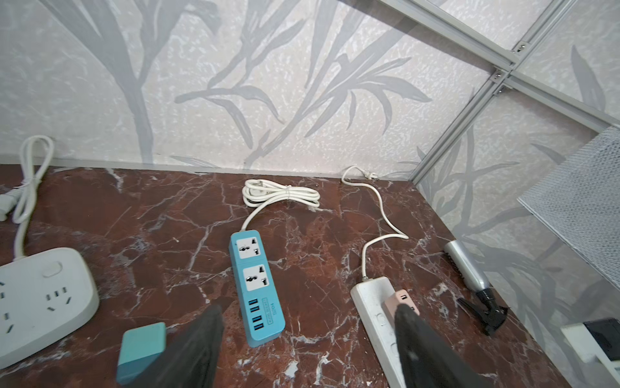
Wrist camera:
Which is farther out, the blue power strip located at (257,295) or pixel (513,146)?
pixel (513,146)
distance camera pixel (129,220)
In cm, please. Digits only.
35.8
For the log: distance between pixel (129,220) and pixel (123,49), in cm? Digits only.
25.0
